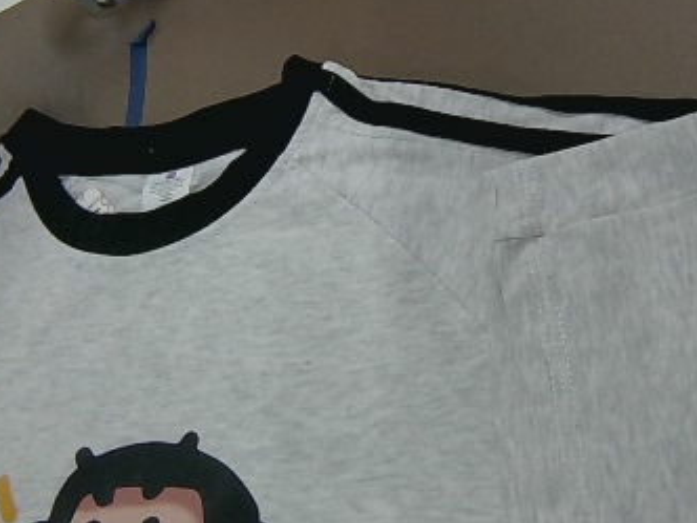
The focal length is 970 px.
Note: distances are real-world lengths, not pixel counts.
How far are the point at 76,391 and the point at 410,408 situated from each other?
16.4 centimetres

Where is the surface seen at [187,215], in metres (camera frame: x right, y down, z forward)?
(-0.074, -0.022, 0.457)

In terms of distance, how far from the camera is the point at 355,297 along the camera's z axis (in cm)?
40.0

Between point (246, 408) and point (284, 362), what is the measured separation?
0.079ft

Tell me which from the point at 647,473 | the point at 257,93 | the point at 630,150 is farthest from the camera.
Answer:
the point at 257,93

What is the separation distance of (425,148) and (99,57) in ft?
0.702

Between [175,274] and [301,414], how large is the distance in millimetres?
100

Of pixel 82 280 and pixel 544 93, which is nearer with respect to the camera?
pixel 544 93

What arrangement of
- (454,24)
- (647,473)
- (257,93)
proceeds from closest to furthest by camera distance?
(647,473), (454,24), (257,93)

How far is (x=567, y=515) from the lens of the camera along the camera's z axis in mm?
328

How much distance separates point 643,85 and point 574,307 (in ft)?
0.323

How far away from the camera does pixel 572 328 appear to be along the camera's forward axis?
1.159ft

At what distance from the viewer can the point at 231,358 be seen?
1.363 ft

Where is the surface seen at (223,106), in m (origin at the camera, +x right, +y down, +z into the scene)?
(-0.061, -0.076, 0.476)

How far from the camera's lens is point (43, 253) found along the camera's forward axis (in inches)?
19.22

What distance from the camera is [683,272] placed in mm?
341

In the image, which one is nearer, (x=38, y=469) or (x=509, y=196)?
(x=509, y=196)

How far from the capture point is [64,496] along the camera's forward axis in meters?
0.426

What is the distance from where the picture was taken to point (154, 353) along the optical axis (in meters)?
0.435

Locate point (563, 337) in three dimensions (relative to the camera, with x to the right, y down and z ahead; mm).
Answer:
(79, 28, 354)

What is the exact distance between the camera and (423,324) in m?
0.381

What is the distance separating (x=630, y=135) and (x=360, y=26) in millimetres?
155

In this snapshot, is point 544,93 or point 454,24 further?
point 454,24
